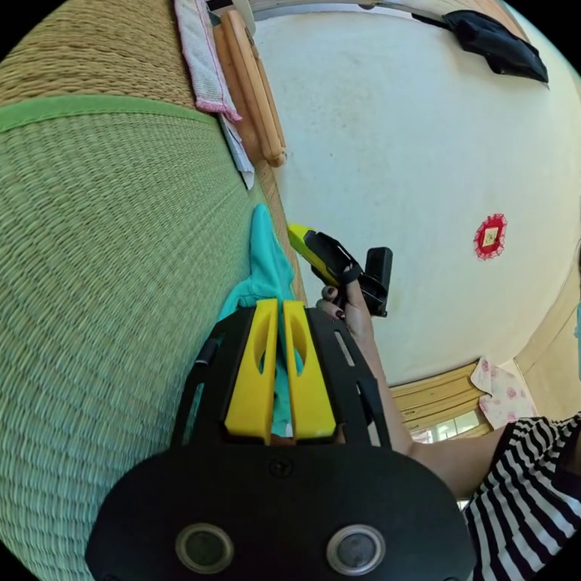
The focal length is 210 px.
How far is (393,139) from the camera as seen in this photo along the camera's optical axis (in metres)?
0.878

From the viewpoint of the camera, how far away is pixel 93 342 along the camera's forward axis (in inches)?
3.19

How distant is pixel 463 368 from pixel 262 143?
3.571 meters

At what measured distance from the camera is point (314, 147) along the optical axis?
3.086 feet

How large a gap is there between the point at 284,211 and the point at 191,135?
0.958 m

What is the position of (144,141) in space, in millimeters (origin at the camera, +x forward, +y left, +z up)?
(140, 133, 144)

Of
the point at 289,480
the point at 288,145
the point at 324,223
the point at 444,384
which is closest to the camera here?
the point at 289,480

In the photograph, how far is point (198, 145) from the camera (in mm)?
258

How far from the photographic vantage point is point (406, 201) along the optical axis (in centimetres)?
108.5

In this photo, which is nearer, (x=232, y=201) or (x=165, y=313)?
(x=165, y=313)

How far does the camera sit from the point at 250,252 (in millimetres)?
439

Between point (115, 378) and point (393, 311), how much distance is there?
72.42 inches

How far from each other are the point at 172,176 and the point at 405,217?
1.312m

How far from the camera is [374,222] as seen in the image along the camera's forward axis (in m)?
1.185

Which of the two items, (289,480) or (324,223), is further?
(324,223)

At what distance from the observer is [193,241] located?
8.69 inches

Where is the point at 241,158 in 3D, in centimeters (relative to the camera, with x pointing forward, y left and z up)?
(43.1, 11.1, 30.8)

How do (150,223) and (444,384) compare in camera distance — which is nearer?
(150,223)

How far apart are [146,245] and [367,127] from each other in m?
1.179

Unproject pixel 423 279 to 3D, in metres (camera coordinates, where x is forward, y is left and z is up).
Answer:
(1.434, -1.013, 0.104)

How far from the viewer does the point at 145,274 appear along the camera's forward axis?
5.41 inches

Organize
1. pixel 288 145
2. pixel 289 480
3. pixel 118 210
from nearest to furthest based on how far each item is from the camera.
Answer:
pixel 289 480 < pixel 118 210 < pixel 288 145

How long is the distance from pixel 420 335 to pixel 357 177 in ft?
5.447
